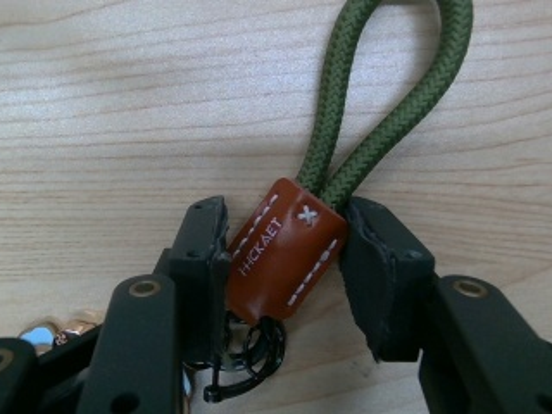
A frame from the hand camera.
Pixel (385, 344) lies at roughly 74 millimetres from the camera.
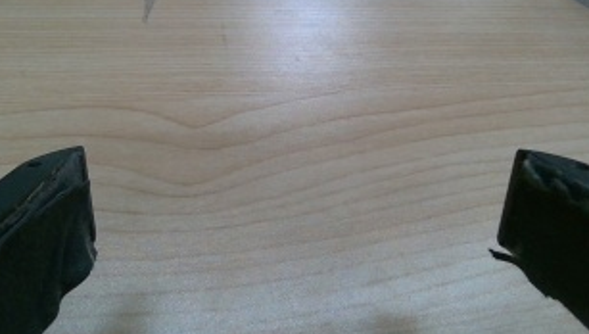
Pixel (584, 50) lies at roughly 211 millimetres from the camera.
